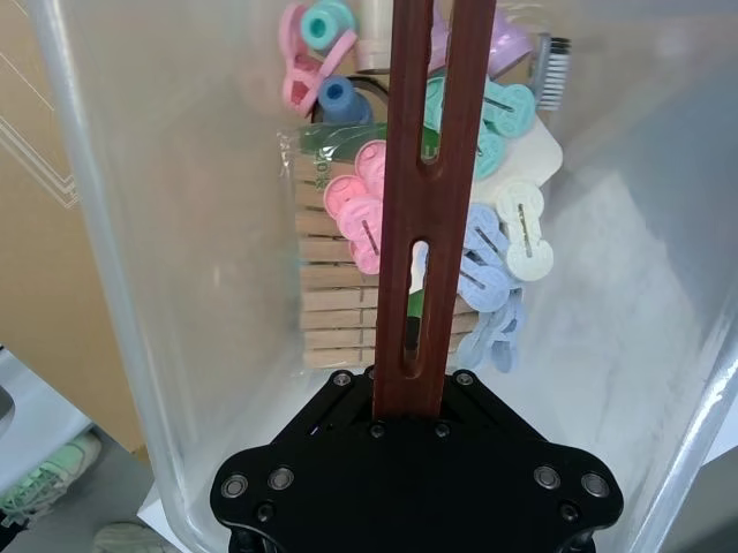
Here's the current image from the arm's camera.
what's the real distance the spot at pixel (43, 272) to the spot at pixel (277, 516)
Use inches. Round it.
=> 14 inches
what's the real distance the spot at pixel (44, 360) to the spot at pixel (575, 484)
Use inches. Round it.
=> 17 inches
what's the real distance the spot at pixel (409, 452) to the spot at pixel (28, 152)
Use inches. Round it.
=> 14 inches
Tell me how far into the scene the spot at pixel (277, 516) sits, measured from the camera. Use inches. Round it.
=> I'd say 4 inches.
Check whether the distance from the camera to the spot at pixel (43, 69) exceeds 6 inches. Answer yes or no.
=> Yes.
